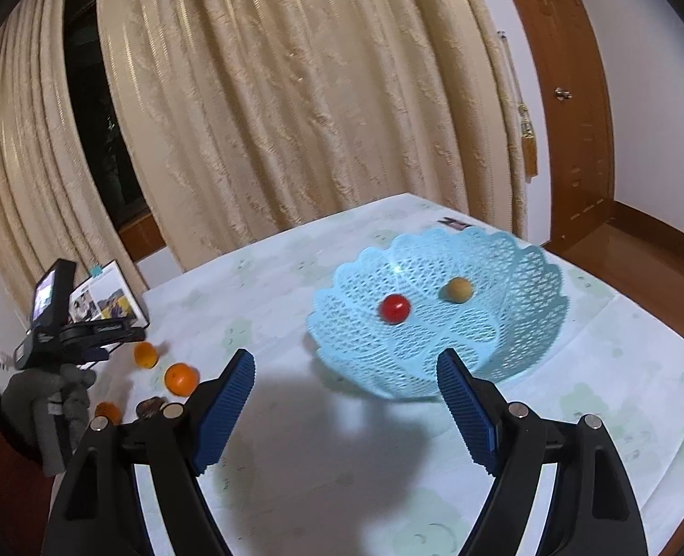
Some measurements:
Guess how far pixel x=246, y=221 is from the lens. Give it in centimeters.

Around 70.4 cm.

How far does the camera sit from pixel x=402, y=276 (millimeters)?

It's about 306 mm away.

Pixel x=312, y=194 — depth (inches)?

It's 31.9 in away.

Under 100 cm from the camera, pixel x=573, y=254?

no

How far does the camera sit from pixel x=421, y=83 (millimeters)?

675 mm from the camera.

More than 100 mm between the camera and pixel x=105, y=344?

yes

